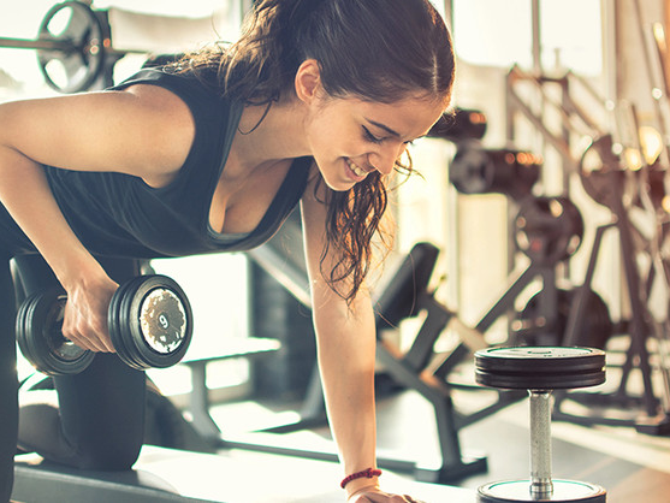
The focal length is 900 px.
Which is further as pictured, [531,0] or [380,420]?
[531,0]

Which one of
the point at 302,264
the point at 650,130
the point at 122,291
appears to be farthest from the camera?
the point at 650,130

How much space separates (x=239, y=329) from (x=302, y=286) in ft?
4.36

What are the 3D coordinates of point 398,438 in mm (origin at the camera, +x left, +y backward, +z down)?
(-254, -3621, 747)

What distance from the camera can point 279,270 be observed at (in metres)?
3.23

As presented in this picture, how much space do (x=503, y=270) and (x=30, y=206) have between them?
5.14 metres

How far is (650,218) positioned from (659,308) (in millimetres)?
2682

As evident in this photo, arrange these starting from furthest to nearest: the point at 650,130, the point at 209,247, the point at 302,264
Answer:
the point at 650,130 → the point at 302,264 → the point at 209,247

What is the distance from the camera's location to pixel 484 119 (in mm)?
4214

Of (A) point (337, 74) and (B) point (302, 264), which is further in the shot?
(B) point (302, 264)

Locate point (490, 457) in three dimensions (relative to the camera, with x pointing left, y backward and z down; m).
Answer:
(-0.56, -3.27, 0.74)

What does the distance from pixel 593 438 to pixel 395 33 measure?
2.71 m

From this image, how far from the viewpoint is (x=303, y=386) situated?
447 centimetres

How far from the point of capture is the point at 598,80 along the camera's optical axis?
6759 millimetres

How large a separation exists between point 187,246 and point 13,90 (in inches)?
93.7

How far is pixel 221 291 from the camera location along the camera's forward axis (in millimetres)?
4355

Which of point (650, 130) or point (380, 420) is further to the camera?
point (650, 130)

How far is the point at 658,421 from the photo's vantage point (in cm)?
357

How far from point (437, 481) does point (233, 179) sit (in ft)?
5.41

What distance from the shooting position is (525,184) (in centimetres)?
420

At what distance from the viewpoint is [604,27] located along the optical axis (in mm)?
6035

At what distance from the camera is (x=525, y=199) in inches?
162

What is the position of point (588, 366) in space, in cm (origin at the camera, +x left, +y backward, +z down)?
(-38, -136, 17)
